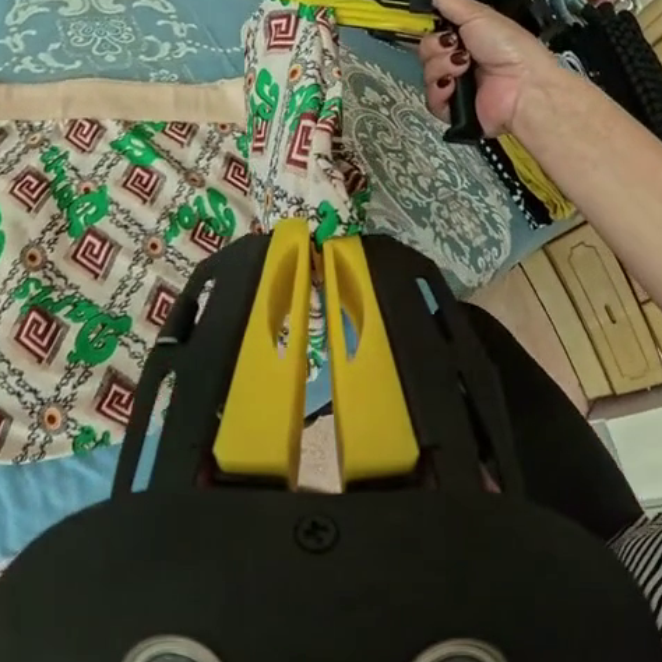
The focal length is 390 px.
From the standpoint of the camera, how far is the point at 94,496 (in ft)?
1.140

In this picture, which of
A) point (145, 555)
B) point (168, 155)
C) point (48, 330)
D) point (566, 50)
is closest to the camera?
point (145, 555)

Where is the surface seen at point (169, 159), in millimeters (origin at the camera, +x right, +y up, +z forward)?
(-224, 227, 474)

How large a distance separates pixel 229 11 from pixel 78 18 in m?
0.320

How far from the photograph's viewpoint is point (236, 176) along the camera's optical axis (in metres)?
0.523

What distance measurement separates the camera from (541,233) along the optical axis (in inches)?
36.08

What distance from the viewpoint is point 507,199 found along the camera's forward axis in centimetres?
86.8

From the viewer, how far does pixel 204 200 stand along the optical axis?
48.8 centimetres

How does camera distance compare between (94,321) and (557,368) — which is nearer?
(94,321)

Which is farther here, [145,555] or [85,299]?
[85,299]

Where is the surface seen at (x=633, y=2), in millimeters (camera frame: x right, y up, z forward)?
(1370, 1302, 981)

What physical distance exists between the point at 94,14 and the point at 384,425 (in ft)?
2.617

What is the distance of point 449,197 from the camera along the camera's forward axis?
75.7 cm

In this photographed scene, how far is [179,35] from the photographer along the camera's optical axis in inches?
21.24

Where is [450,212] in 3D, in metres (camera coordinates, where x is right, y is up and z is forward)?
(0.243, 0.229, 0.742)

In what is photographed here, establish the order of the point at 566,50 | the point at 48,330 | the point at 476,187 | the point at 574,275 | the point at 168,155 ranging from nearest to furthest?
the point at 48,330, the point at 168,155, the point at 476,187, the point at 566,50, the point at 574,275

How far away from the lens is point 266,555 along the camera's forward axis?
0.053 m

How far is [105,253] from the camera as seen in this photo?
40.9 centimetres

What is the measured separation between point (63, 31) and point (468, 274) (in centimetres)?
85.5

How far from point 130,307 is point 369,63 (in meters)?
0.777

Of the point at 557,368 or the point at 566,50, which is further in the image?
the point at 557,368

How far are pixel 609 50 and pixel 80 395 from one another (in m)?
1.595
